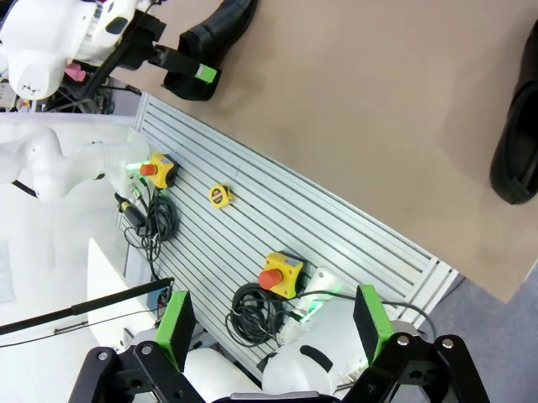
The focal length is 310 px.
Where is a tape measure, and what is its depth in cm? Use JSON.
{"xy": [219, 196], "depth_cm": 77.0}
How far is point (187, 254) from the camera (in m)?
0.907
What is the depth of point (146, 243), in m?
0.983
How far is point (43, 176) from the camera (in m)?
0.642
